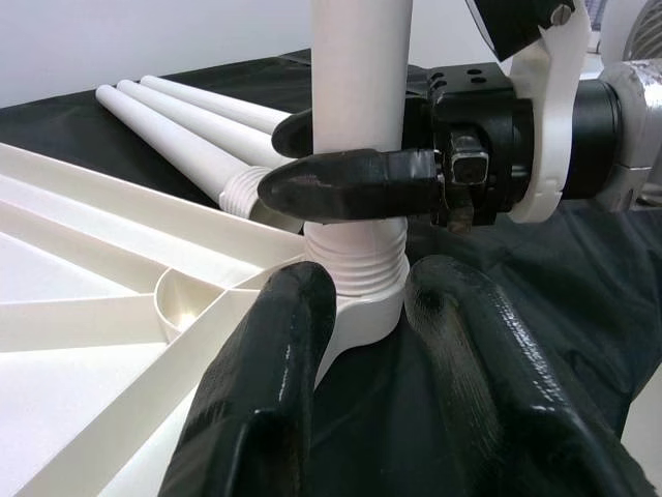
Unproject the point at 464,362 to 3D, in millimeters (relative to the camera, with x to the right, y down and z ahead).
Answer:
(20, 19, 67)

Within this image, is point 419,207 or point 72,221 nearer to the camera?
point 419,207

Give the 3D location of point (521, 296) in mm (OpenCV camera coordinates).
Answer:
(92, 26, 210)

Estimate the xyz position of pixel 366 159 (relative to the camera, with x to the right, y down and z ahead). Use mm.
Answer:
(10, -30, 146)

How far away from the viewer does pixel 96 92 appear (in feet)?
1.52

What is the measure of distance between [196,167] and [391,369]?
19.9cm

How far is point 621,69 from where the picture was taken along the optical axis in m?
0.15

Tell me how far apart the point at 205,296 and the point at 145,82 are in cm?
41.1

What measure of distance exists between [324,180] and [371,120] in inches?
1.08

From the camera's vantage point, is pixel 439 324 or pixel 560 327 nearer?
pixel 439 324

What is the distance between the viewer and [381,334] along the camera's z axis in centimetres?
19.0

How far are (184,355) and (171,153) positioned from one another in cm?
22.9

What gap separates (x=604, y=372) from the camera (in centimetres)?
18.5

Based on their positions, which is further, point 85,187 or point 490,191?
point 85,187

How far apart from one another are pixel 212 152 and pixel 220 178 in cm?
4.6

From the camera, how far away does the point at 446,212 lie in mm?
159

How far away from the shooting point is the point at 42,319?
0.18 m

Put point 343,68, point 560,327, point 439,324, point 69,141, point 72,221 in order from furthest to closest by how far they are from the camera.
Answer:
point 69,141 → point 72,221 → point 560,327 → point 343,68 → point 439,324

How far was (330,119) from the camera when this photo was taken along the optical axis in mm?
152

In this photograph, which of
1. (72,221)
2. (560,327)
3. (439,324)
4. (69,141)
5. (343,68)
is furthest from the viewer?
(69,141)

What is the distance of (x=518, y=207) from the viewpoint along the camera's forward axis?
16.8 centimetres

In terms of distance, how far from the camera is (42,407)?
0.16m

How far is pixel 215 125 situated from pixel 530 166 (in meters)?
0.28
